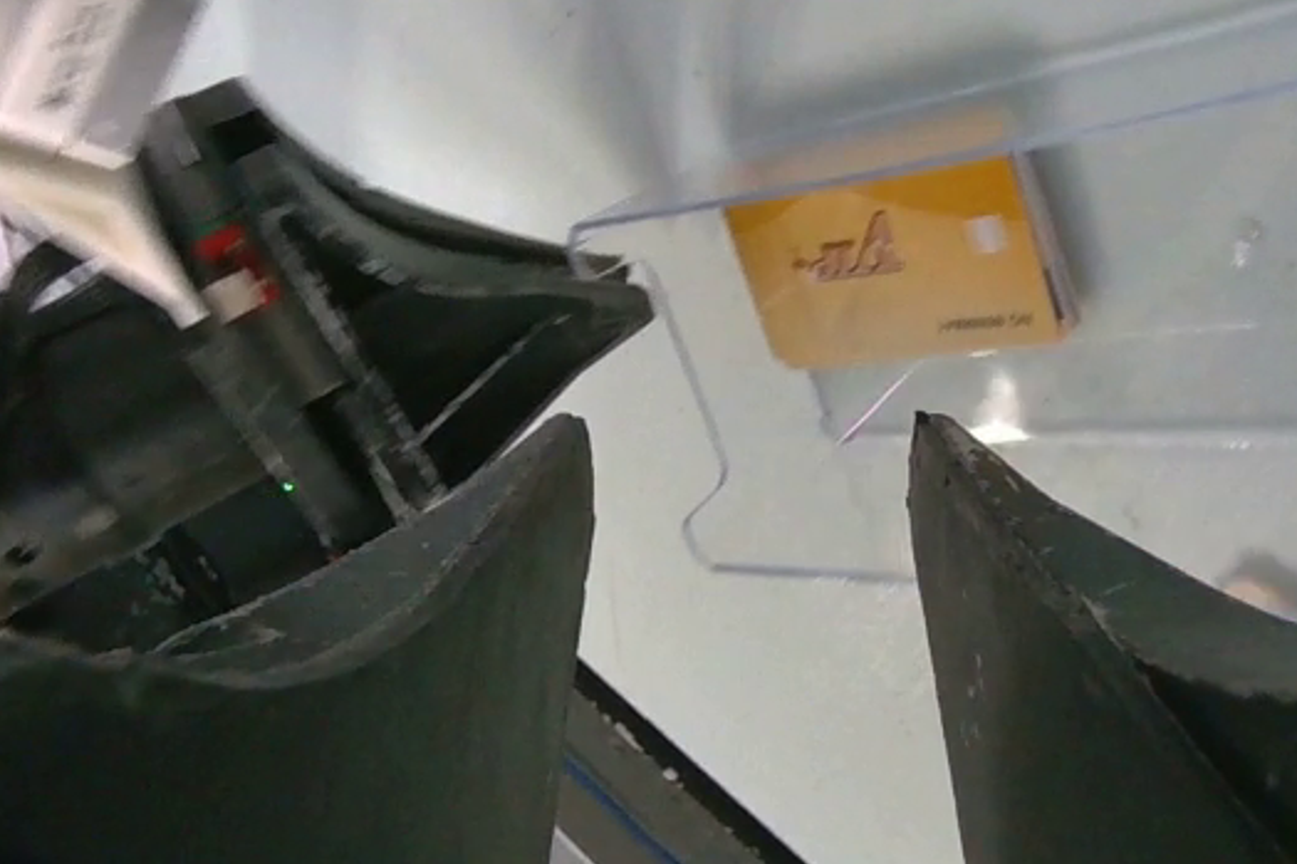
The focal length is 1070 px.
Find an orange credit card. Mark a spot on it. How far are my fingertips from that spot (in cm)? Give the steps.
Where the fingertips would meet: at (750, 427), depth ~ 14.9 cm
Orange credit card: at (902, 268), depth ~ 25.9 cm
Forward = object depth - fingertip depth = 25.9 - 14.9 = 11.0 cm
Right of the fingertips ~ 3.7 cm
Down from the fingertips ~ -2.6 cm
Straight-line distance = sqrt(forward**2 + right**2 + down**2) = sqrt(11.0**2 + 3.7**2 + (-2.6)**2) = 11.9 cm
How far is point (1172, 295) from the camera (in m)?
0.23
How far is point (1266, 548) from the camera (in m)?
0.25
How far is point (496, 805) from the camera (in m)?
0.10
